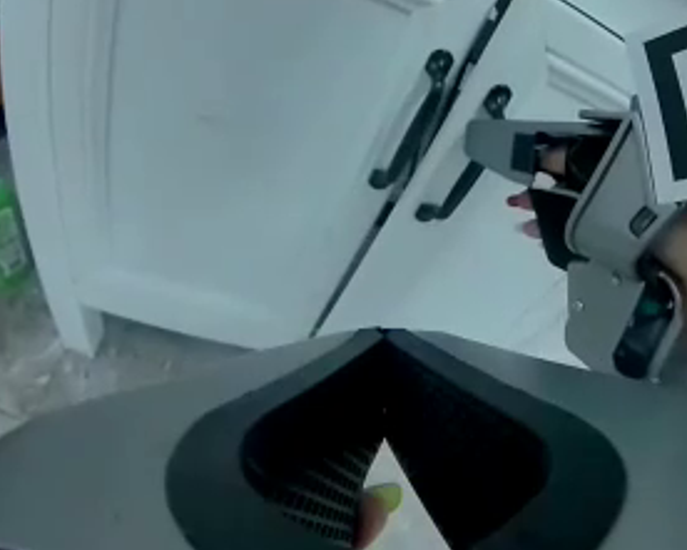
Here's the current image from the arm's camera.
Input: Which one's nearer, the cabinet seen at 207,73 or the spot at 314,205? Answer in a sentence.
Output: That would be the cabinet seen at 207,73.
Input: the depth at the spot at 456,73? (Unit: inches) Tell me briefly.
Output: 8.8 inches.
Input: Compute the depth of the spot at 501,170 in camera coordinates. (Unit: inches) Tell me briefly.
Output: Estimated at 7.0 inches.
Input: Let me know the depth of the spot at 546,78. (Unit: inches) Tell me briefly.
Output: 8.7 inches.
